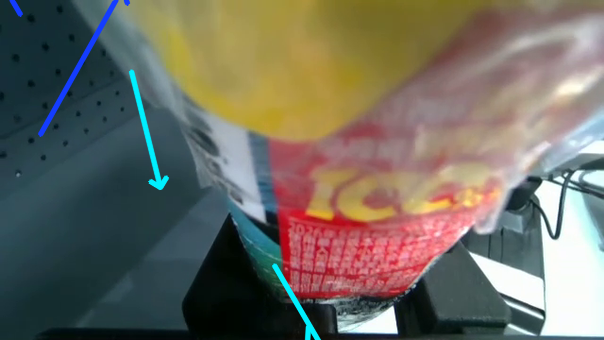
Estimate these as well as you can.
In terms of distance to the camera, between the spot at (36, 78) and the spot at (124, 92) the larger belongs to the spot at (124, 92).
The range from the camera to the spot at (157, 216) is 30.8 cm.
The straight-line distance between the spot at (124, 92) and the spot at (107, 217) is 15.3 cm.
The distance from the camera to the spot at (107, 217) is 29.8 cm.
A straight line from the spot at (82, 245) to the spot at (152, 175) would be 9.6 cm long.
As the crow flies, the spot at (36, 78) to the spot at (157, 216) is 16.0 cm.
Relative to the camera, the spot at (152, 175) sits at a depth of 34.1 cm.
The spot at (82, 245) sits 27.6 cm from the camera.
